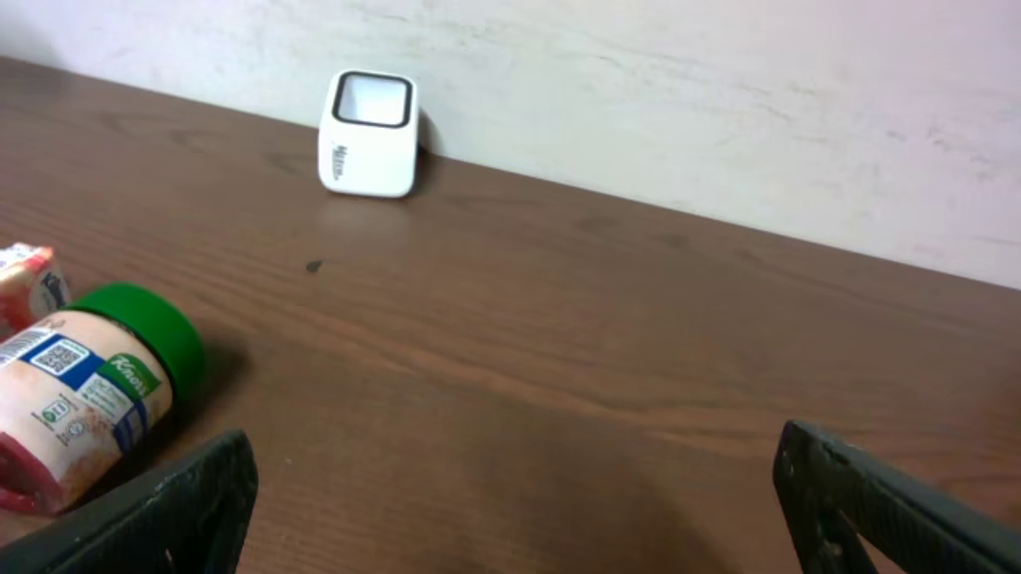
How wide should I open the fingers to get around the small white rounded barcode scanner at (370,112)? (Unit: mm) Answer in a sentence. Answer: The small white rounded barcode scanner at (370,112) measures 86 mm across.
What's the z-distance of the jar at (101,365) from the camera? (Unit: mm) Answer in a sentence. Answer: The distance between the lens and the jar at (101,365) is 210 mm.
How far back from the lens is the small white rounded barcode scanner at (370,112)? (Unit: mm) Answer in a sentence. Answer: From the lens, the small white rounded barcode scanner at (370,112) is about 492 mm away.
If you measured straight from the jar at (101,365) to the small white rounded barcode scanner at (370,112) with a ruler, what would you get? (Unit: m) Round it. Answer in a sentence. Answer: distance from the jar at (101,365) to the small white rounded barcode scanner at (370,112) is roughly 0.35 m
